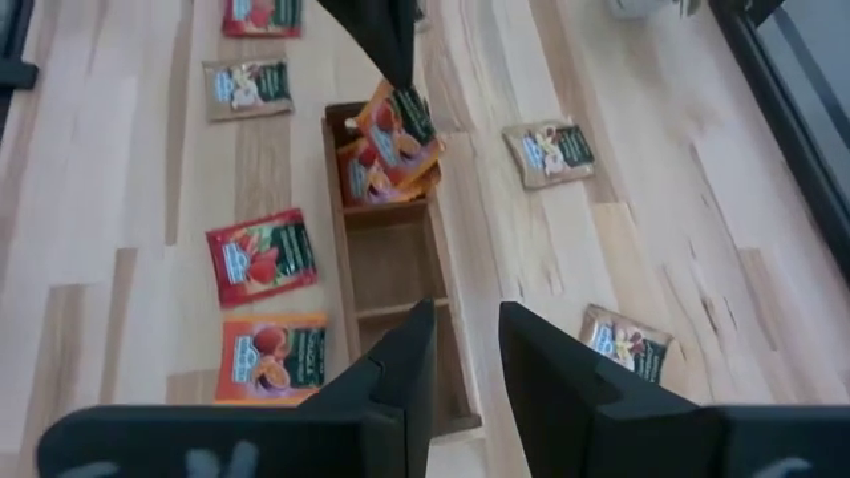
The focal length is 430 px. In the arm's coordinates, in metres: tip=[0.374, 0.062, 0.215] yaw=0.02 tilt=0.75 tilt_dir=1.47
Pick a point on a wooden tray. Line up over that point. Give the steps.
Wooden tray: at (391, 271)
Where the gripper would land: (408, 381)
Gap right in the picture ≈ -0.015 m
Gap up in the picture ≈ 0.083 m
Picture right, in the arm's axes = (cos(yaw), sin(yaw)) = (cos(0.02), sin(0.02)) = (1.000, 0.020)
Picture up, in the arm's axes = (-sin(yaw), cos(yaw)) = (-0.020, 1.000)
Move = gap right × picture right + gap up × picture up = -0.015 × (1.000, 0.020) + 0.083 × (-0.020, 1.000) = (-0.017, 0.083) m
Target = tip + move = (0.374, 0.062) + (-0.017, 0.083) = (0.357, 0.145) m
Length of the move = √((-0.017)² + 0.083²) = 0.085 m
Already lined up (within 0.02 m)? 0.085 ≥ 0.02, so no
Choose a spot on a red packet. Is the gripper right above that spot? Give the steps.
Red packet: at (260, 250)
Where the gripper would land: (408, 381)
Gap right in the picture ≈ -0.119 m
Gap up in the picture ≈ 0.097 m
Picture right, in the arm's axes = (cos(yaw), sin(yaw)) = (cos(0.02), sin(0.02)) = (1.000, 0.020)
Picture up, in the arm's axes = (-sin(yaw), cos(yaw)) = (-0.020, 1.000)
Move = gap right × picture right + gap up × picture up = -0.119 × (1.000, 0.020) + 0.097 × (-0.020, 1.000) = (-0.121, 0.095) m
Target = tip + move = (0.374, 0.062) + (-0.121, 0.095) = (0.253, 0.157) m
Length of the move = √((-0.121)² + 0.095²) = 0.154 m
Lined up (within 0.02 m)? 0.154 ≥ 0.02, so no
